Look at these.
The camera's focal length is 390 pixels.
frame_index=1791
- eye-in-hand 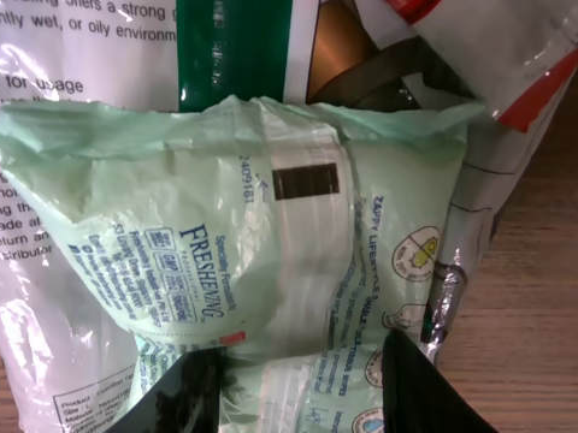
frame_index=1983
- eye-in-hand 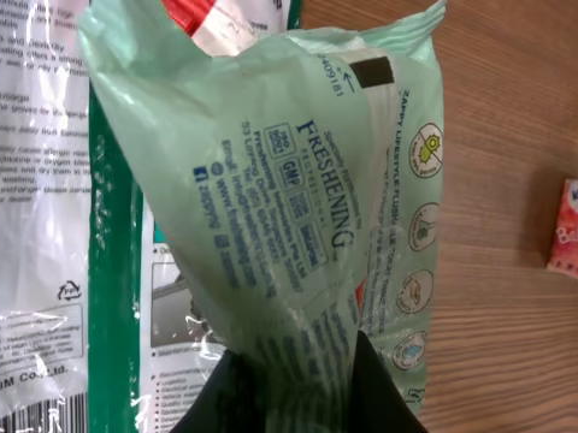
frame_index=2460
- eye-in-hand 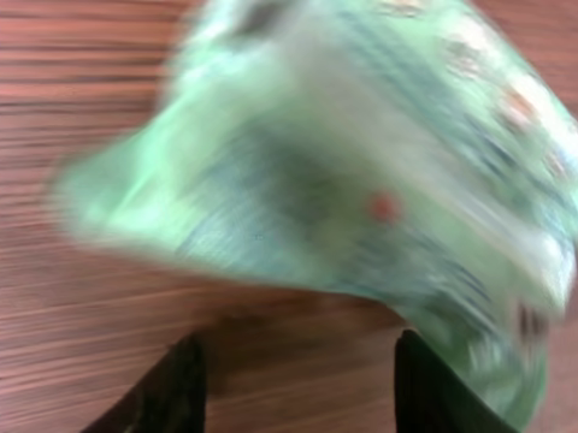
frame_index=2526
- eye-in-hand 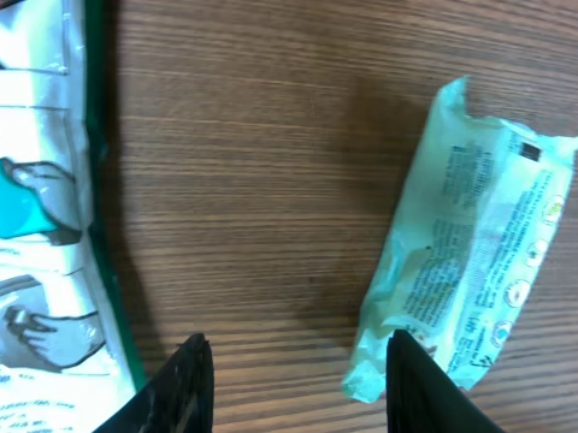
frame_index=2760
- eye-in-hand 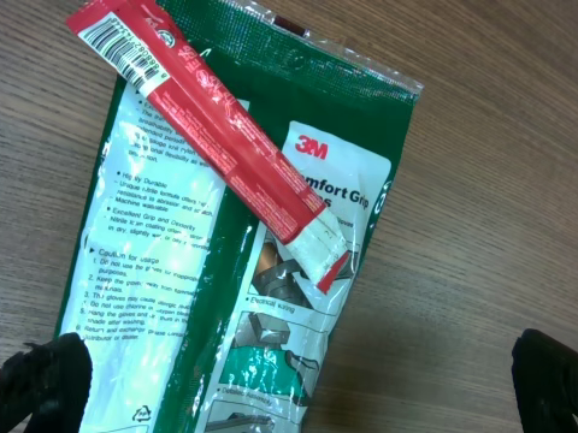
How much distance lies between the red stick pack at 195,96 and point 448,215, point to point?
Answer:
16.0 cm.
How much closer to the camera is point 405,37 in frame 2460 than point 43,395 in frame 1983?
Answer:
6.1 cm.
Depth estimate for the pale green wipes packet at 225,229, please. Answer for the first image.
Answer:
6.3 cm.
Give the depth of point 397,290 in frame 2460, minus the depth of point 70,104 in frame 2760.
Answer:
-5.9 cm.
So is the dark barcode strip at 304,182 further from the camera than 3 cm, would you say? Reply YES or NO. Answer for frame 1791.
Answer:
YES.
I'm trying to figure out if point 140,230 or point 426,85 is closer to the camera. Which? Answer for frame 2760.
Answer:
Point 140,230.
